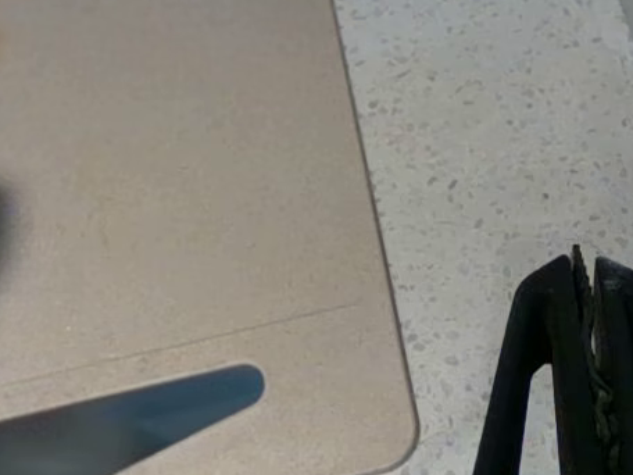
| point x=93, y=467 camera range | 32 cm |
| line length point x=547, y=74 to point x=461, y=84 | 3 cm |
| estimated depth of point x=32, y=200 | 38 cm |
| estimated depth of point x=503, y=278 | 32 cm |
| range point x=264, y=284 to point x=32, y=200 | 10 cm |
| point x=93, y=467 to point x=503, y=278 dist | 16 cm |
| camera depth of point x=547, y=74 | 35 cm |
